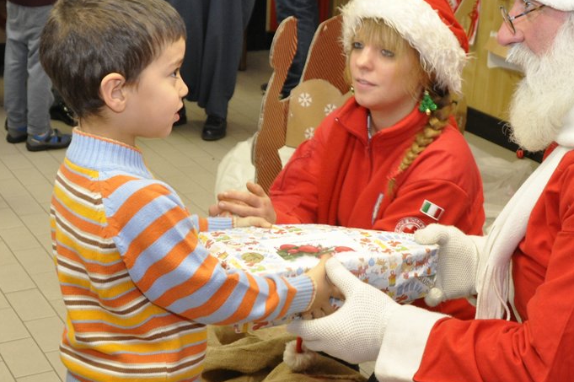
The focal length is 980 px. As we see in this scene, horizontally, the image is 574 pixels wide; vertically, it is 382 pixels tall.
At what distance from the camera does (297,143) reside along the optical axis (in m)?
3.58

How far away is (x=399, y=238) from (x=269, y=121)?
5.12ft

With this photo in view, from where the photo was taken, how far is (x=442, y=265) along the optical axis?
2.14 m

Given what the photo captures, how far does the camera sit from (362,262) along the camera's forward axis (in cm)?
195

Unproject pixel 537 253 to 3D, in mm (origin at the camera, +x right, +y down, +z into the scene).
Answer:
(474, 118, 1823)

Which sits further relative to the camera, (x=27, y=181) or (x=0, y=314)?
(x=27, y=181)

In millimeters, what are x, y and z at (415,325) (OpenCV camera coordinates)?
(234, 244, 1774)

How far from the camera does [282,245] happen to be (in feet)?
6.41

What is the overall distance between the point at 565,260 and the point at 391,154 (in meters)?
0.98

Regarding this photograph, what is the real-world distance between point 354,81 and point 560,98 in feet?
2.57

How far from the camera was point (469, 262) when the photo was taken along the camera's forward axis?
2142mm

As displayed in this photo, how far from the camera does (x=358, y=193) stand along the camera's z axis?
2.61 metres

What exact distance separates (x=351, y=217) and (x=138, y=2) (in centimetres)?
109

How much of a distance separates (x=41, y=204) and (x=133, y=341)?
111 inches

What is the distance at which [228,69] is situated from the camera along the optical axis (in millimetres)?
5408

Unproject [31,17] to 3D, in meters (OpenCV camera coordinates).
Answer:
(-1.21, -0.83, 5.05)

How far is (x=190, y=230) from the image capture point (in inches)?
64.6

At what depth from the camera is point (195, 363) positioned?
1.73 meters

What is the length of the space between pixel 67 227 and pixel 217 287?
9.9 inches

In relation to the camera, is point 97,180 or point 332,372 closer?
point 97,180

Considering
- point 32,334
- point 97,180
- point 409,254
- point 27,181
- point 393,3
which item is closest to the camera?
point 97,180

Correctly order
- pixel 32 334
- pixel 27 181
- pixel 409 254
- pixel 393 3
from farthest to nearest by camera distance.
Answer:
pixel 27 181 → pixel 32 334 → pixel 393 3 → pixel 409 254

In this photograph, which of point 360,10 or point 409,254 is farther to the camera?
point 360,10
